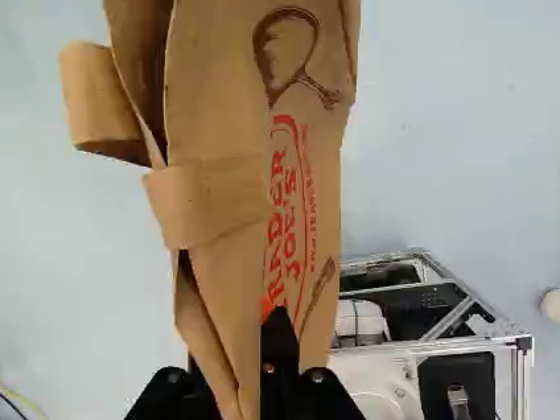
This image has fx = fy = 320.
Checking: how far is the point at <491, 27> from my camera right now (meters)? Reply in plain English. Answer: 0.989 meters from the camera.
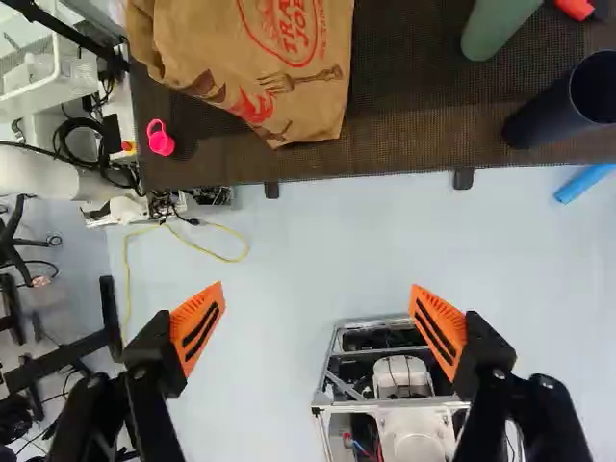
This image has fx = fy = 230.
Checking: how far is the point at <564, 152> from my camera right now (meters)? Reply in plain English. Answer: 0.418 meters from the camera.
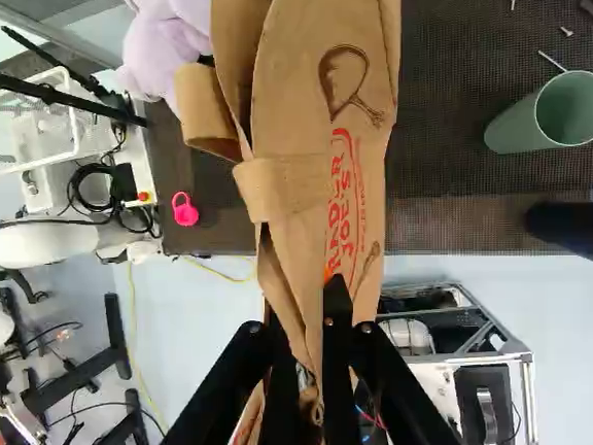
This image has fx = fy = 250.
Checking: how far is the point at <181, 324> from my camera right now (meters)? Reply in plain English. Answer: 1.577 meters from the camera.
